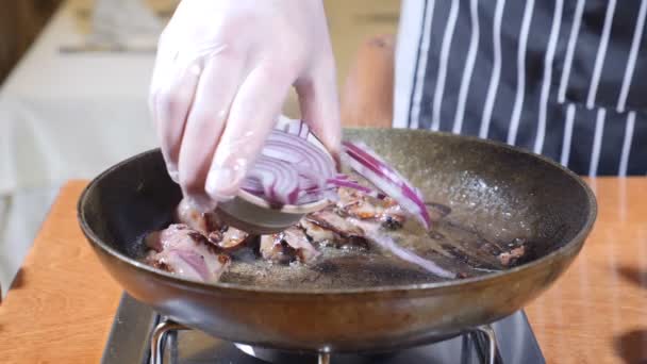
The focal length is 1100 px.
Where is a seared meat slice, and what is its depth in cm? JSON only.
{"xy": [185, 253], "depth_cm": 59.2}
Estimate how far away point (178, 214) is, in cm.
65.6
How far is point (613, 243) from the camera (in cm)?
72.2
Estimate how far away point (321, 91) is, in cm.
61.4
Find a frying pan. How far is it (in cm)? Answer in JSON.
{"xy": [359, 286], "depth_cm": 59.0}
